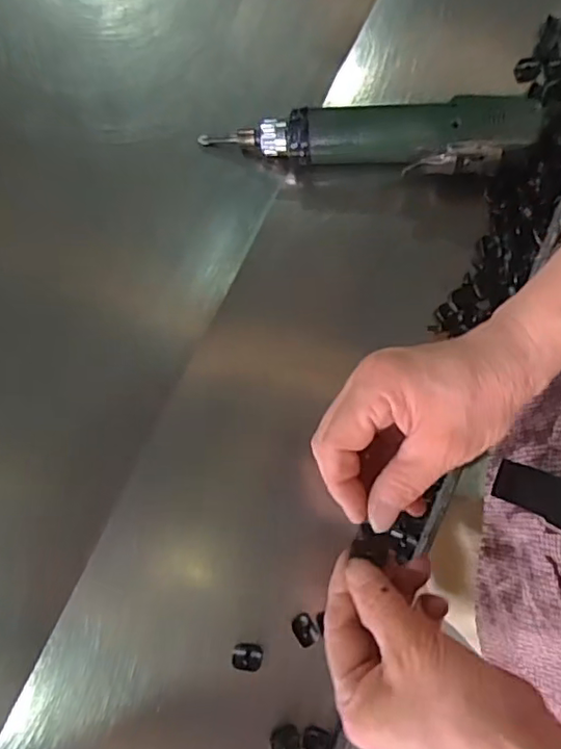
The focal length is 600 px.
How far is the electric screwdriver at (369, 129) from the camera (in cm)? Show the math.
Edges: (201, 135), (536, 135)
True size parallel to the image plane: about 25.1 cm
Apparent size = 536 - 201 = 335 px
Distance from the camera = focal length * true size / apparent size = 600 * 25.1 / 335 = 45.0 cm
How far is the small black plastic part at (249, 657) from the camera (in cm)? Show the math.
Edges: (231, 657), (263, 657)
True size parallel to the image plane: about 2.1 cm
Apparent size = 263 - 231 = 32 px
Distance from the camera = focal length * true size / apparent size = 600 * 2.1 / 32 = 39.4 cm
